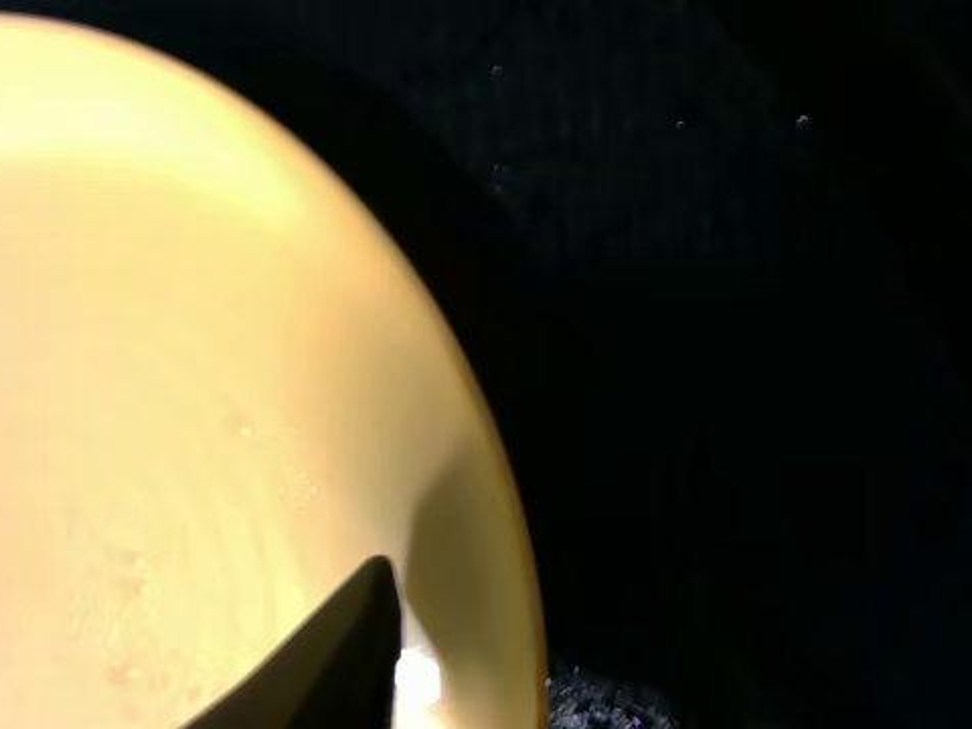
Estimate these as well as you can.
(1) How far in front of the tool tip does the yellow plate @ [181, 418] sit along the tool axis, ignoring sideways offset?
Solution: 1.1 in
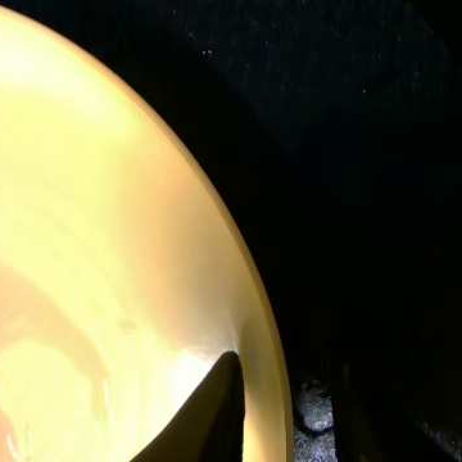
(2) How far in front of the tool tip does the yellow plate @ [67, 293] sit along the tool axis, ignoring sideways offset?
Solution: 0.8 in
